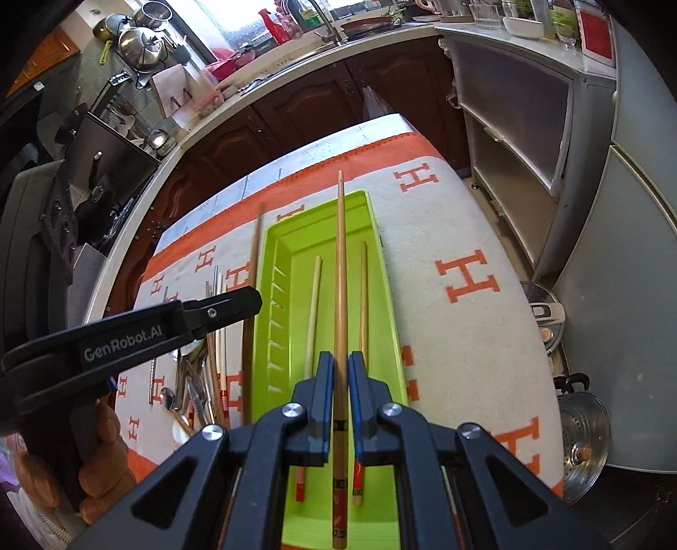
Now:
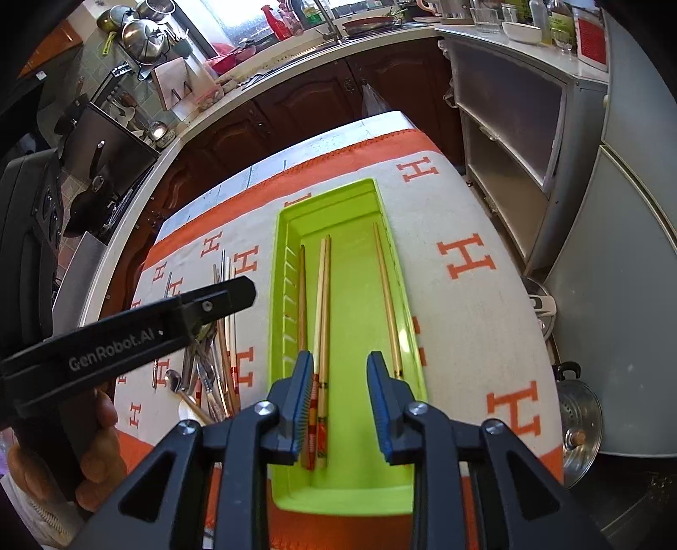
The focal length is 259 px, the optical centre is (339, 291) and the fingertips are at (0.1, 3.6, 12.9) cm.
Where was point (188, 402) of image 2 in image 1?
[180, 423]
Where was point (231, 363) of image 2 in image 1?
[221, 386]
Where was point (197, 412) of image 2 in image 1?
[189, 433]
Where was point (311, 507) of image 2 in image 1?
[298, 540]
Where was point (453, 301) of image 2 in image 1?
[451, 328]
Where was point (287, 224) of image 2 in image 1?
[277, 241]
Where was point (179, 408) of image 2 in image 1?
[173, 427]
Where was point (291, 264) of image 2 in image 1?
[279, 285]
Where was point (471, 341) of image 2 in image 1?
[469, 373]
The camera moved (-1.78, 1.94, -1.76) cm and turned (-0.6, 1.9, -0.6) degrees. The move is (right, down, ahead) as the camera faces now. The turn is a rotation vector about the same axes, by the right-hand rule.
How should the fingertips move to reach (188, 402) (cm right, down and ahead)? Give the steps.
Match in image 1: (180, 423)
Lens distortion: too large to triangulate
Depth by eye ≈ 24.9 cm
Right of the camera ≈ -18.0 cm
Down from the camera ≈ 13.3 cm
Offset = (right, down, depth) − fingertips = (-18.0, 13.3, 24.9) − (0.1, 3.6, 12.9) = (-18.1, 9.7, 12.0) cm
Between the fingers? no
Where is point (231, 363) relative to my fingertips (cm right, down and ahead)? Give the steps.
Match in image 1: (221, 386)
Lens distortion: too large to triangulate
Depth by eye ≈ 27.1 cm
Right of the camera ≈ -12.5 cm
Down from the camera ≈ 8.3 cm
Offset = (right, down, depth) − fingertips = (-12.5, 8.3, 27.1) − (0.1, 3.6, 12.9) = (-12.6, 4.7, 14.2) cm
Between the fingers? no
